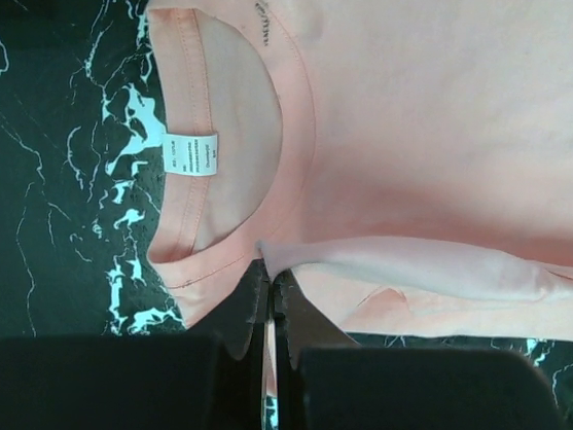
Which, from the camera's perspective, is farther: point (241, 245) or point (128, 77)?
point (241, 245)

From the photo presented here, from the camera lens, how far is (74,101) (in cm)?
24.0

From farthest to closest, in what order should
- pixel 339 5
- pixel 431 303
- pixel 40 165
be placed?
1. pixel 431 303
2. pixel 40 165
3. pixel 339 5

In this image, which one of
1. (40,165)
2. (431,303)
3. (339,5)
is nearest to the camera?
(339,5)

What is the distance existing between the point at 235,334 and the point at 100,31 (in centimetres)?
22.0

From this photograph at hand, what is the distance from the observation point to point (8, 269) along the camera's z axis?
274mm

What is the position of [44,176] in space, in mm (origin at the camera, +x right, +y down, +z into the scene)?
(-156, -25, 254)

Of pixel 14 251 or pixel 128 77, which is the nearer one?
pixel 128 77

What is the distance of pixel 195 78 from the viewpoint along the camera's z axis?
23.3 centimetres

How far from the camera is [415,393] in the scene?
3.1cm

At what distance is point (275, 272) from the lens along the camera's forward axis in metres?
0.128

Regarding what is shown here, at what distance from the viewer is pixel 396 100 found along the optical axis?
0.244 m

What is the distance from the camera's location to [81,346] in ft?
0.108

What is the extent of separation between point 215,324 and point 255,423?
0.026m

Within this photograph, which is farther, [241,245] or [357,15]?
[241,245]

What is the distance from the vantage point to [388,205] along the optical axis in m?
0.266

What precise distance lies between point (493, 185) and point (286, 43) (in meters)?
0.160

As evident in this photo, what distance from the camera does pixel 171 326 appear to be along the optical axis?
293 mm

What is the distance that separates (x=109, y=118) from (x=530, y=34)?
255mm

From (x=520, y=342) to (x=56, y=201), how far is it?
0.351 metres

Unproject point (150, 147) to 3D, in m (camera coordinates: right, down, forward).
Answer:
(-0.085, -0.042, 0.251)

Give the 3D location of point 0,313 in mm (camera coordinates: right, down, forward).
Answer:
(-209, 72, 285)

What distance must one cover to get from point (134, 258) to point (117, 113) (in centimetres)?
9.8
